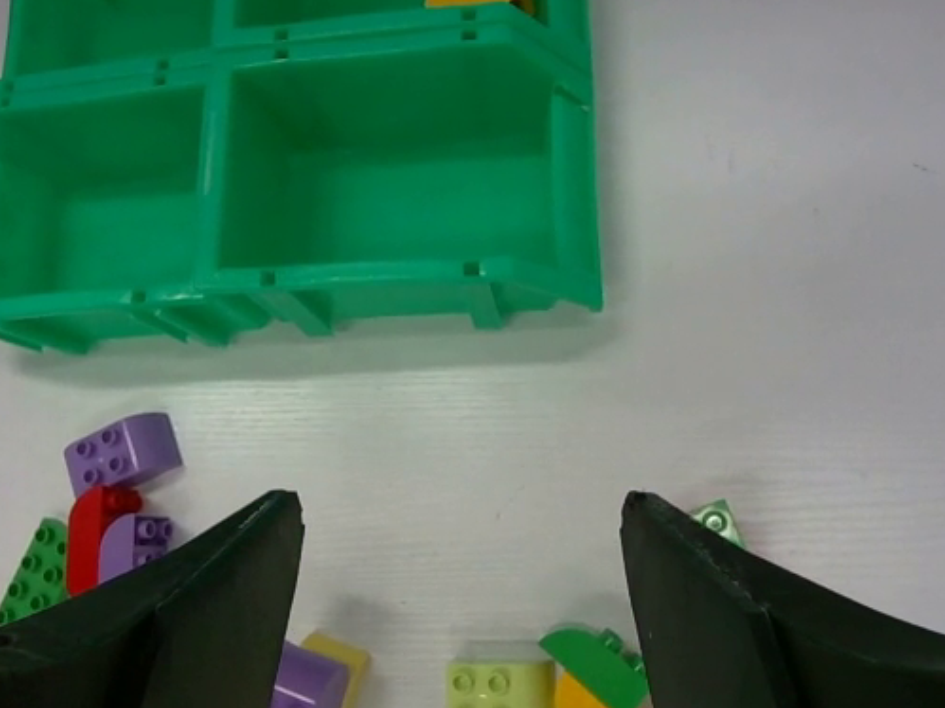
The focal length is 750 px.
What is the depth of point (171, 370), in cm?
41.9
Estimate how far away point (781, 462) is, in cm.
34.3
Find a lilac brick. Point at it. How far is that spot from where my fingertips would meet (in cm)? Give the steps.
Where the fingertips would meet: pixel (457, 508), depth: about 14.9 cm
Lilac brick: pixel (129, 453), depth: about 39.2 cm
Ahead = object depth - fingertip depth = 39.2 - 14.9 = 24.3 cm
Right of the fingertips: about -17.3 cm
Down from the fingertips: about 0.5 cm
Distance = sqrt(ahead^2 + right^2 + down^2) = sqrt(24.3^2 + (-17.3)^2 + 0.5^2) = 29.8 cm
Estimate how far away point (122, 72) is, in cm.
36.7
